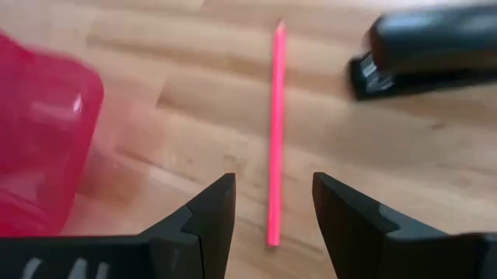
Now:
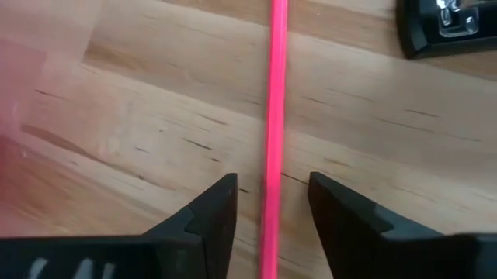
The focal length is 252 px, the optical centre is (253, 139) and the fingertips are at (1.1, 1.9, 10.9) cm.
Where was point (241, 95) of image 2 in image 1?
[255, 125]
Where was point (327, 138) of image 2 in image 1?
[310, 150]
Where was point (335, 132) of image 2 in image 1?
[315, 146]
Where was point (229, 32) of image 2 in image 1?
[247, 87]
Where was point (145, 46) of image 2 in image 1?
[196, 97]
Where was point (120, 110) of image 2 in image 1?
[178, 137]
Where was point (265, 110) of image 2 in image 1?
[271, 134]
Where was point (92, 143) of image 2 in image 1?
[160, 159]
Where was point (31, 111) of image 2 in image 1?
[121, 139]
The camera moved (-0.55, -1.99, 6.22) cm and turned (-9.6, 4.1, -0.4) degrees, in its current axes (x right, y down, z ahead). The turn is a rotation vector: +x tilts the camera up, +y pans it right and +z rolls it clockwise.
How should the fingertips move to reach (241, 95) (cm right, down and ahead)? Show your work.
In image 1: (255, 125)
Lens distortion: small
Corrected for the turn = (255, 125) rotated by (9.6, -4.1, 0.4) degrees = (237, 82)
Disparity in y = 82 − 95 = -13 px
Pixels from centre = 82 − 139 = -57 px
Depth = (focal length × move down − pixels from centre × move ahead) / disparity = (252 × (-1.99) − (-57) × 6.22) / (-13) = (-501.48 − (-354.54)) / (-13) = -146.94 / (-13) = 11.3 cm
Right of the camera = (x − centre x) × depth / focal length = (241 − 253) × 11.3 / 252 = -0.5 cm
Down from the camera = (y − centre y) × depth / focal length = (95 − 139) × 11.3 / 252 = -2.0 cm
Offset = (right, down, depth) − fingertips = (-0.5, -2.0, 11.3) − (1.1, 1.9, 10.9) = (-1.6, -3.9, 0.4) cm
Is that point where the fingertips would close? no
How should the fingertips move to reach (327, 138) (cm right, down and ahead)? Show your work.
In image 1: (310, 150)
Lens distortion: small
Corrected for the turn = (310, 150) rotated by (9.6, -4.1, 0.4) degrees = (292, 108)
Disparity in x = 292 − 327 = -35 px
Pixels from centre = 292 − 253 = 39 px
Depth = (focal length × move right − pixels from centre × move ahead) / disparity = (252 × (-0.55) − 39 × 6.22) / (-35) = (-138.6 − 242.58) / (-35) = -381.18 / (-35) = 10.9 cm
Right of the camera = (x − centre x) × depth / focal length = (327 − 253) × 10.9 / 252 = 3.2 cm
Down from the camera = (y − centre y) × depth / focal length = (138 − 139) × 10.9 / 252 = 0.0 cm
Offset = (right, down, depth) − fingertips = (3.2, 0.0, 10.9) − (1.1, 1.9, 10.9) = (2.1, -1.9, 0.0) cm
Is that point where the fingertips would close? maybe
